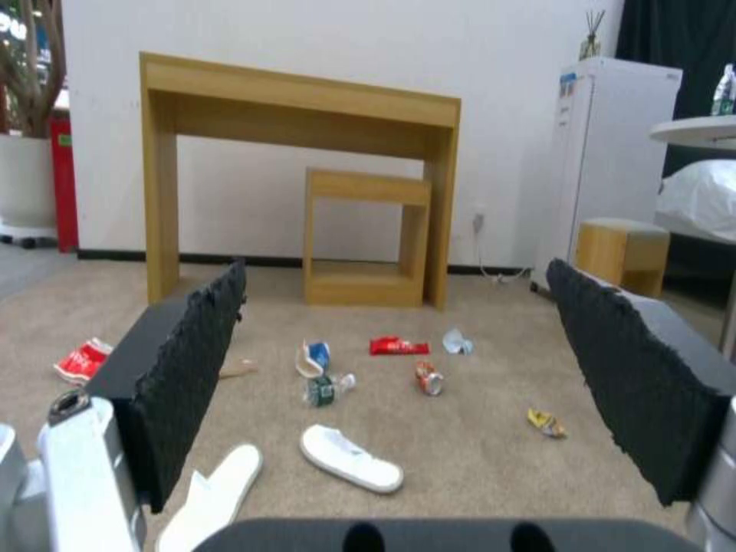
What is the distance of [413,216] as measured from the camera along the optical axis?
1937mm

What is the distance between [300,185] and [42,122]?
158.5 centimetres

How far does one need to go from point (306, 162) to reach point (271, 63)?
457 millimetres

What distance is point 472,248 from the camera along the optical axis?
2556mm

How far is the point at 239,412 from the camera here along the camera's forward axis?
3.298ft

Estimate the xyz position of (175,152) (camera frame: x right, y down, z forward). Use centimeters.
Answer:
(-97.7, -45.6, 184.0)

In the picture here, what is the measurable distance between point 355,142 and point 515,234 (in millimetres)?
1306

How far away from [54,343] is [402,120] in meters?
1.482

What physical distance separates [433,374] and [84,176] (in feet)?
6.735

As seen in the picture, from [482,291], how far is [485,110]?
0.909m

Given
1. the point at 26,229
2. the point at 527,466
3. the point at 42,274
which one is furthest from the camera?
the point at 26,229

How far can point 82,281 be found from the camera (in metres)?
1.751

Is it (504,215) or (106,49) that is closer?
(106,49)

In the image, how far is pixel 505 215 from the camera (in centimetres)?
257.4

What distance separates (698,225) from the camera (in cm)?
237.8

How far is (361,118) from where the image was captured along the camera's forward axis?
1782mm

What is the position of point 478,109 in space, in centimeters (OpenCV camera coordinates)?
(69.9, -81.0, 241.9)

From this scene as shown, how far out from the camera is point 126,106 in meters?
2.003

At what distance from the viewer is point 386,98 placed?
1.685 m

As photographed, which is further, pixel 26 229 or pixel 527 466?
pixel 26 229

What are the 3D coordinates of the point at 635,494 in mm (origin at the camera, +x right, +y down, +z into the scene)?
(633, 396, 883)

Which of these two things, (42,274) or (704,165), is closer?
(42,274)

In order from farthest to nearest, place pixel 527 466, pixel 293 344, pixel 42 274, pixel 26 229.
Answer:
pixel 26 229 → pixel 42 274 → pixel 293 344 → pixel 527 466
